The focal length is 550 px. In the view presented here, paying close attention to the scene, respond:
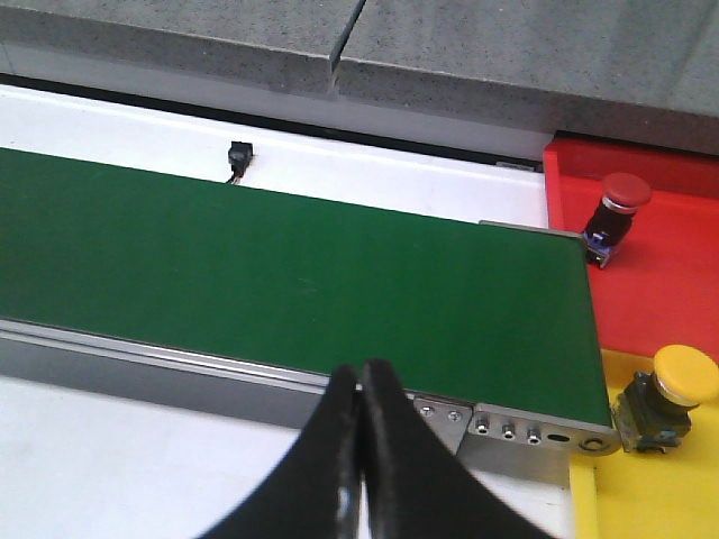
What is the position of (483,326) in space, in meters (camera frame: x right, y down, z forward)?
(0.076, 0.043, 0.345)

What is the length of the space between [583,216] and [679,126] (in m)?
0.111

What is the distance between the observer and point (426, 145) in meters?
0.581

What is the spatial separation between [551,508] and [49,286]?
0.336m

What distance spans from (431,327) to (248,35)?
1.168ft

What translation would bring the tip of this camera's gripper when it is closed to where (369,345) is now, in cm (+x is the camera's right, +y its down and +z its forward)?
(0.3, 2.1, 21.3)

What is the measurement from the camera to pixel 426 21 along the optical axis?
0.580m

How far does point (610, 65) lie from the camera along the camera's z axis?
53.7 cm

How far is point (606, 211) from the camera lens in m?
0.445

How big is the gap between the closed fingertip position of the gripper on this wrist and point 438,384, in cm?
20.7

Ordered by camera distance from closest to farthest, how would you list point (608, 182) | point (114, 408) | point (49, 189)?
point (114, 408) → point (49, 189) → point (608, 182)

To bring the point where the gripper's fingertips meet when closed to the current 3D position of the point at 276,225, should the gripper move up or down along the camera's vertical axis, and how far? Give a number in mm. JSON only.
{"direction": "up", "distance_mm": 55}

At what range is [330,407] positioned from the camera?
93 millimetres

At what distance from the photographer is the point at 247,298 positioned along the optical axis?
0.348 m

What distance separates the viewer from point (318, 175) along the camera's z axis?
545 mm

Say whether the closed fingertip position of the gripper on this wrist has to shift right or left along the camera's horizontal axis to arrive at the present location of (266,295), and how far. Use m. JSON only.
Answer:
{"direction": "left", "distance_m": 0.062}

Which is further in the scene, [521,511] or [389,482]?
[521,511]

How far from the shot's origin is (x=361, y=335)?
1.099ft

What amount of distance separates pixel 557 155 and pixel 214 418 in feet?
1.322

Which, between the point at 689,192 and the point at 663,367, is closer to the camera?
the point at 663,367

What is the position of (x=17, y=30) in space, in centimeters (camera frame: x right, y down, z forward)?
(-35.1, -23.0, 56.3)

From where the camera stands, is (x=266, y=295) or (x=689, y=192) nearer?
(x=266, y=295)

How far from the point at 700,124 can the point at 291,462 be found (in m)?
0.539

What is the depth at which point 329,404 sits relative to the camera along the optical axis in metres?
0.094

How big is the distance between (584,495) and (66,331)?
313 mm

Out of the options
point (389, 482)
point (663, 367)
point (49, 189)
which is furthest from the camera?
point (49, 189)

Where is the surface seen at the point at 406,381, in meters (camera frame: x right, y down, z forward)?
(0.025, 0.071, 0.315)
